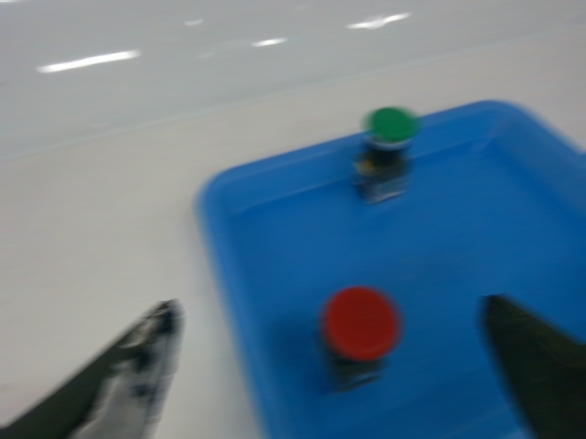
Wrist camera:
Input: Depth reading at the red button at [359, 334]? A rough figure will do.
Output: 180mm
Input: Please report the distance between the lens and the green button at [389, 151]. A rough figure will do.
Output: 283mm
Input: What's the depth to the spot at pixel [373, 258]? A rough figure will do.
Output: 295mm
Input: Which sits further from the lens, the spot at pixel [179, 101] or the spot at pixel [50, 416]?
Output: the spot at pixel [179, 101]
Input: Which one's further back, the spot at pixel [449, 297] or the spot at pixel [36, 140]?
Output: the spot at pixel [36, 140]
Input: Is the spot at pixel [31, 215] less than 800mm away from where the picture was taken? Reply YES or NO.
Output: YES
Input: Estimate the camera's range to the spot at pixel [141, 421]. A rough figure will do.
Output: 79mm
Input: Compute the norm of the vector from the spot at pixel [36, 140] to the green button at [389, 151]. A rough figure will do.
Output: 368mm
